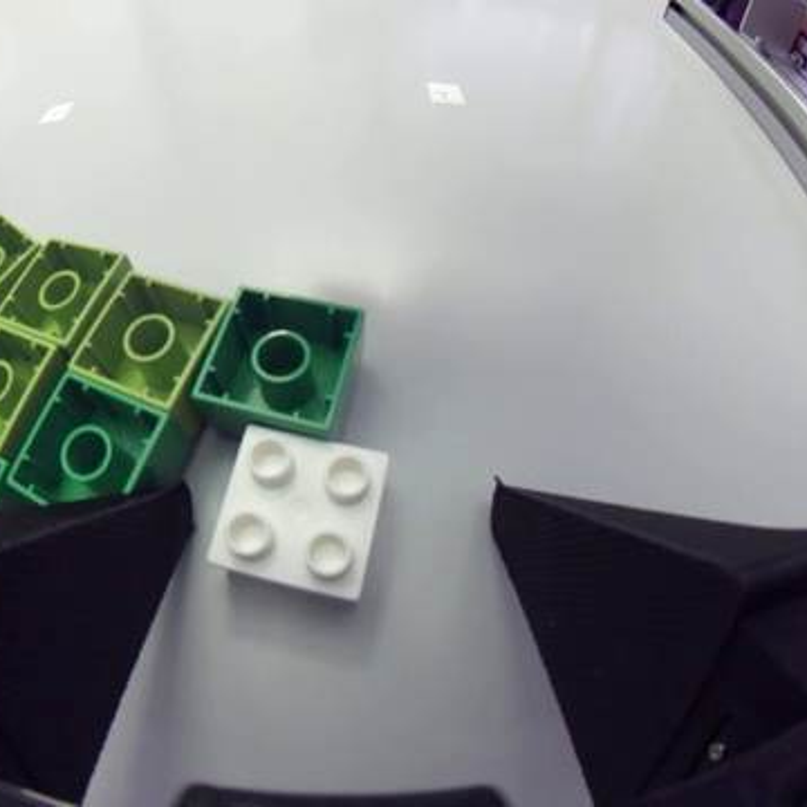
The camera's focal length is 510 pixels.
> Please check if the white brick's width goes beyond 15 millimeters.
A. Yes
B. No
A. Yes
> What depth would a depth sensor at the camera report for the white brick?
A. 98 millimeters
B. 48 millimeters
A. 98 millimeters
